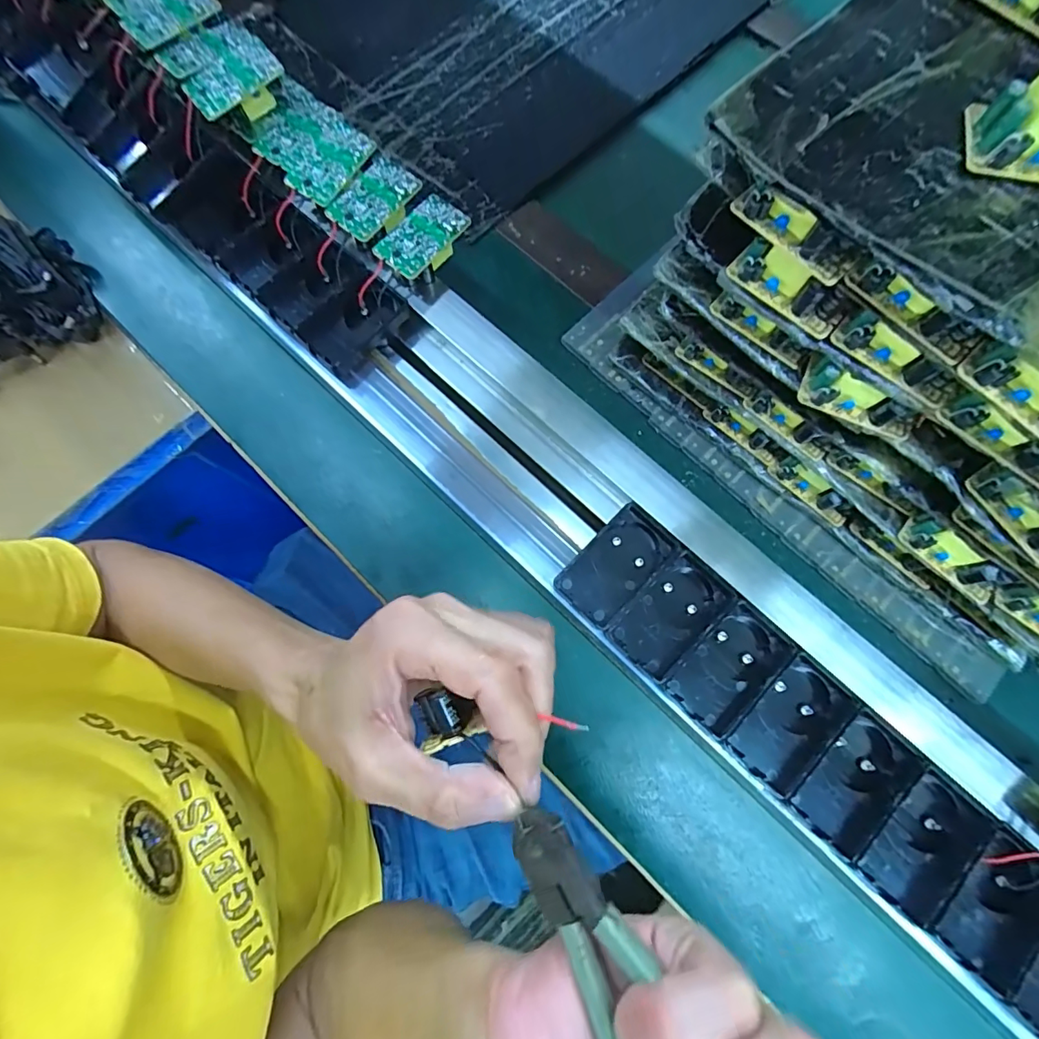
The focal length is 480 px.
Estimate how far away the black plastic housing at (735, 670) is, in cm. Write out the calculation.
Edges: (765, 623), (687, 713)
Physical size ≈ 7.1 cm
Apparent size = √((765 - 687)² + (713 - 623)²) = 119 px
Depth = focal length × physical size / apparent size = 480 × 7.1 / 119 = 28.6 cm
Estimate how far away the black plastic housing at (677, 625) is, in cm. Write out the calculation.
Edges: (708, 572), (628, 658)
Physical size ≈ 7.1 cm
Apparent size = √((708 - 628)² + (658 - 572)²) = 117 px
Depth = focal length × physical size / apparent size = 480 × 7.1 / 117 = 29.1 cm
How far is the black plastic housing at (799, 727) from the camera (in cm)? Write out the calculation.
Edges: (829, 679), (751, 774)
Physical size ≈ 7.1 cm
Apparent size = √((829 - 751)² + (774 - 679)²) = 123 px
Depth = focal length × physical size / apparent size = 480 × 7.1 / 123 = 27.7 cm
